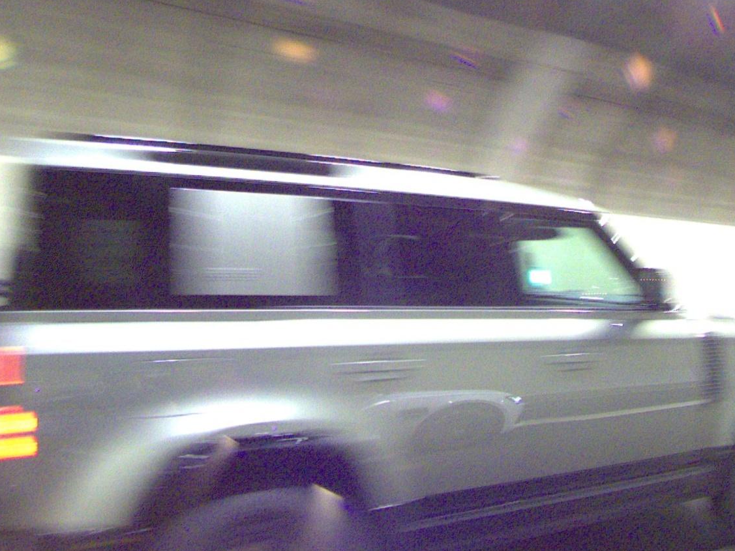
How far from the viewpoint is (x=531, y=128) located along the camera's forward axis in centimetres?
1465

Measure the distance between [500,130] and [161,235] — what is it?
1305 cm

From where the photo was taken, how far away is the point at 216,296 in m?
2.24

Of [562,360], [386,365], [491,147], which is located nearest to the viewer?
[386,365]

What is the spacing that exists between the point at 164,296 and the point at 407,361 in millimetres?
873

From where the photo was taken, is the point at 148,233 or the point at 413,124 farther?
the point at 413,124

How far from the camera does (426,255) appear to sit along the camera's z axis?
2556mm

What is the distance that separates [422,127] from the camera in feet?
44.3

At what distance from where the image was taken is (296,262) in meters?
3.86

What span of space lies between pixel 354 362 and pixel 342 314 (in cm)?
18

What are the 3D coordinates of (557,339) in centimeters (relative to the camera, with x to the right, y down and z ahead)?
(85, 27, 281)

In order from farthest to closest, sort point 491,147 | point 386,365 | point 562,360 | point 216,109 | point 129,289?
point 491,147 → point 216,109 → point 562,360 → point 386,365 → point 129,289

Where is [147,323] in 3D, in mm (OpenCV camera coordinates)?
(-684, 144, 2057)

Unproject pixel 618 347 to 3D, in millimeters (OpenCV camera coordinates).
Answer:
(1212, 333, 3021)

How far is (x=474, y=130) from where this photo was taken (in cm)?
1403

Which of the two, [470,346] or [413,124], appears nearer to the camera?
[470,346]

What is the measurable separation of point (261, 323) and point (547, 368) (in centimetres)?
127

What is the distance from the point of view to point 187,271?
2.20 m

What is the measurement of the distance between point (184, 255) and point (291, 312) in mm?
398

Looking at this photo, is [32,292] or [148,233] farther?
[148,233]

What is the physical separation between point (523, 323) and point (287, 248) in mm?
1583

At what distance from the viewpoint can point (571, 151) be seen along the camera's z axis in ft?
51.0

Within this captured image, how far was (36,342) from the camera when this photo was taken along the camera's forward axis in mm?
1865
